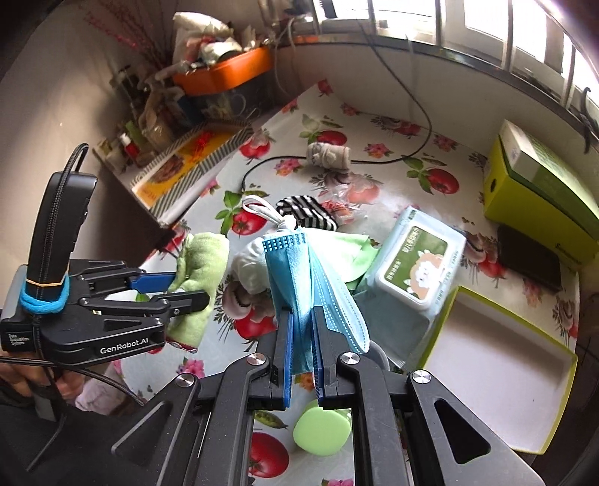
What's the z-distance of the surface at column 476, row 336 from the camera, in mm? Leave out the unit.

212

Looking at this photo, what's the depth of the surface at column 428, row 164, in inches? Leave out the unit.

14.6

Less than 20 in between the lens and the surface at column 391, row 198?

yes

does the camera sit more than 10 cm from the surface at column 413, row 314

yes

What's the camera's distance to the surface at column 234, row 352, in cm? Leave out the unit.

26.9

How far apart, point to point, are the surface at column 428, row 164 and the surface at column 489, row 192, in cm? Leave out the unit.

13.3

